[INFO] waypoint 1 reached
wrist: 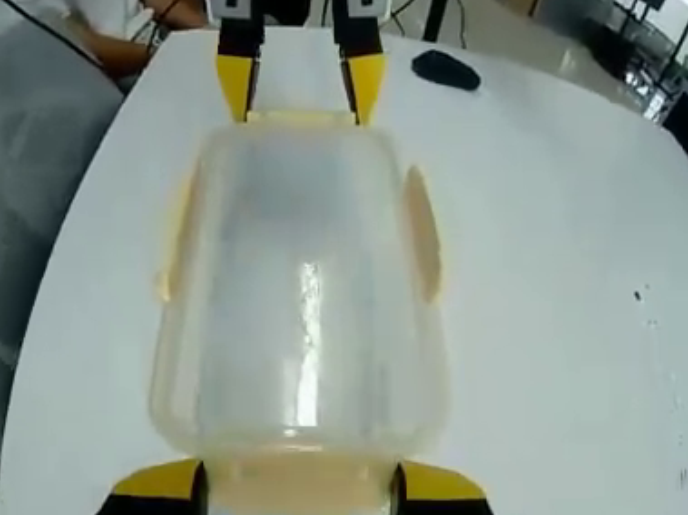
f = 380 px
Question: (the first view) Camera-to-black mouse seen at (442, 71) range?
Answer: 49.0 cm

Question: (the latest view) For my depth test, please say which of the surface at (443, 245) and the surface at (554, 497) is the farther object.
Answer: the surface at (443, 245)

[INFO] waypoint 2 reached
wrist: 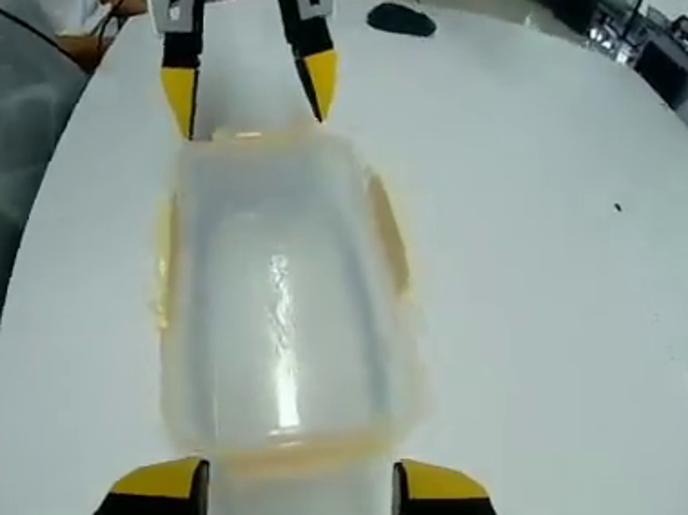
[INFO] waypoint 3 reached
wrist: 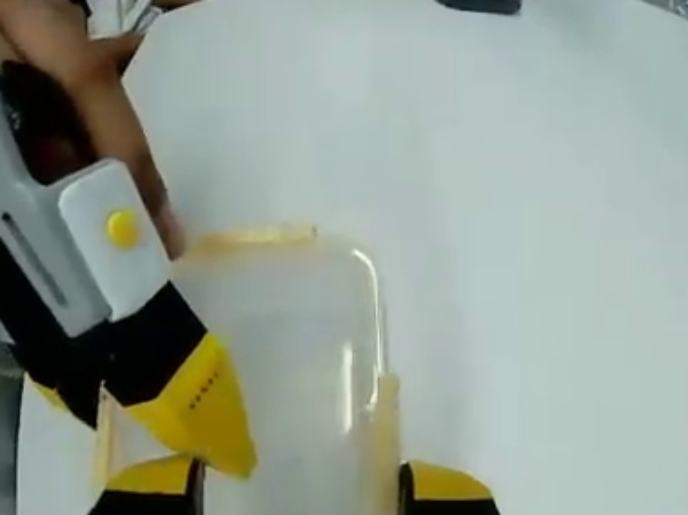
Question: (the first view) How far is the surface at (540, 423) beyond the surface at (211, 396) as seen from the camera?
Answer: 7.3 cm

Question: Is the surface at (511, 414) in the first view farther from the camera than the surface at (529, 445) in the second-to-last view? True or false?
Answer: true

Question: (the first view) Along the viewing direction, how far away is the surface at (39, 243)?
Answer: 28.2 cm

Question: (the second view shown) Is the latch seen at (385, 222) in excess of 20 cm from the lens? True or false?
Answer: true

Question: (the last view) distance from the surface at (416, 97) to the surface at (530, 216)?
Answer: 13.2 cm

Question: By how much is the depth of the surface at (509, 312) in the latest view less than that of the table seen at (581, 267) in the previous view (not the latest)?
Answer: 9.2 cm

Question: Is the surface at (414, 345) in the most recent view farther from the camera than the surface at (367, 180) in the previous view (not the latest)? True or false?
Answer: false

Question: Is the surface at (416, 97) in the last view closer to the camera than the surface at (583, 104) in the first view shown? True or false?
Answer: true

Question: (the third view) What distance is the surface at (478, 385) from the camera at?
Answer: 18.5 cm

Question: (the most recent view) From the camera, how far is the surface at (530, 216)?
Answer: 22.6 cm

